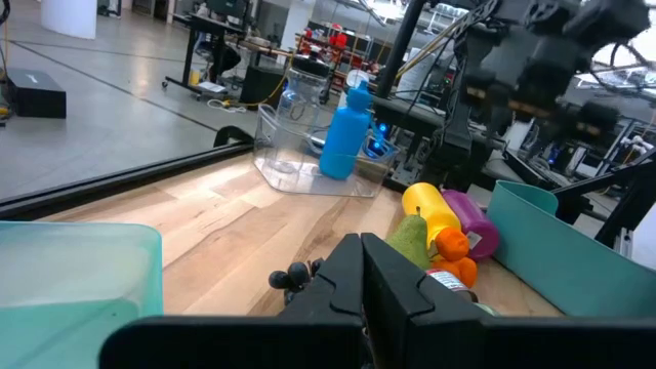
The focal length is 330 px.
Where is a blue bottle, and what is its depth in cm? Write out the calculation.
Position in the image: (352, 118)
Edges: (332, 176), (365, 81)
Apparent size = √((365 - 332)² + (176 - 81)²) = 101 px
Actual size ≈ 19.2 cm
Distance = focal length · actual size / apparent size = 330 · 19.2 / 101 = 62.7 cm
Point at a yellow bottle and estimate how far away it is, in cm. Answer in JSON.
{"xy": [422, 196], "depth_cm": 55.5}
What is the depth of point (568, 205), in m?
0.74
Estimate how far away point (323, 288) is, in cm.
6.8
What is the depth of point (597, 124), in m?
0.41
